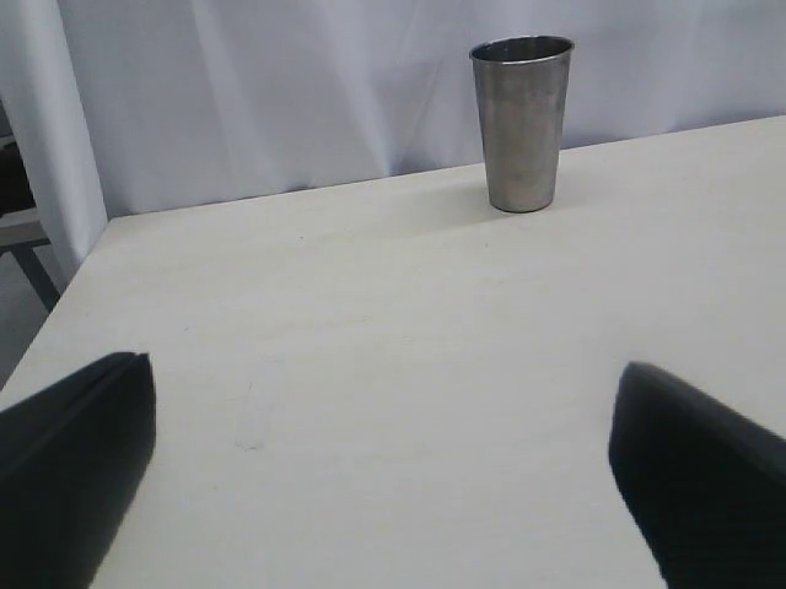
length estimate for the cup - 15.6cm
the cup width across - 7.0cm
